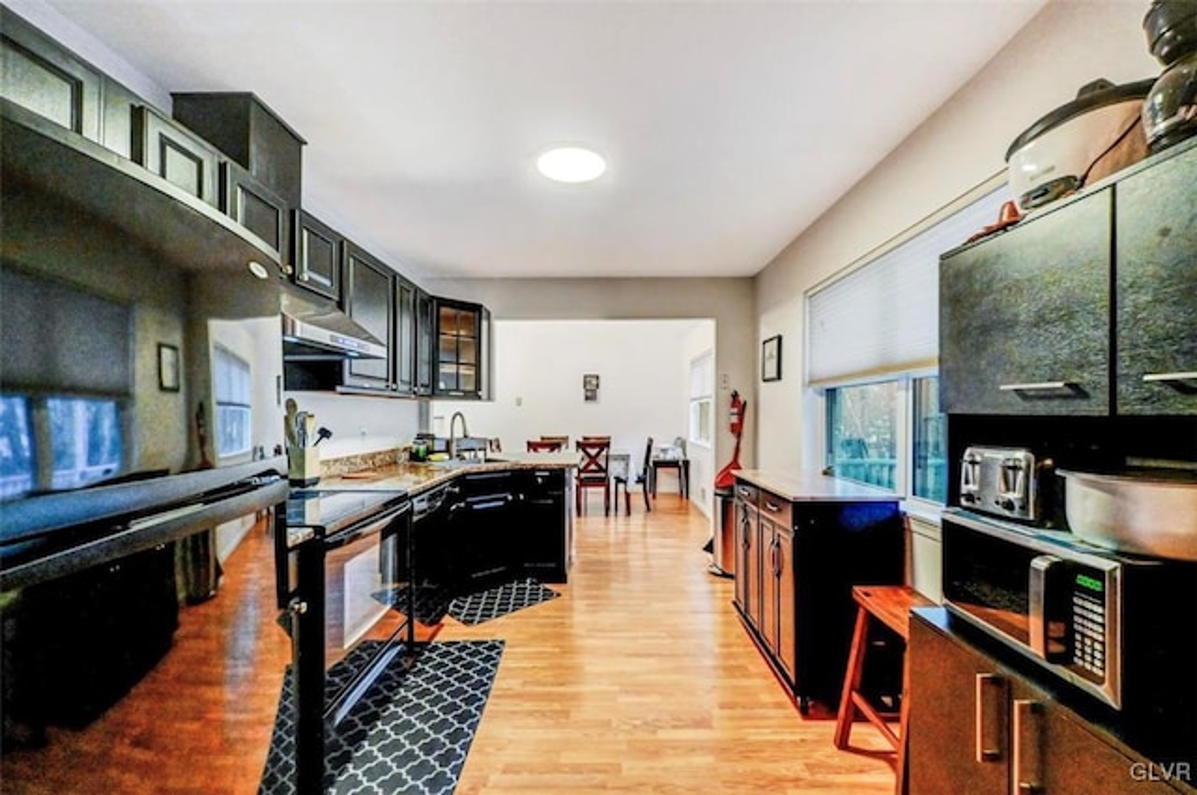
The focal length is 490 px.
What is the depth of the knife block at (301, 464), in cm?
252.9
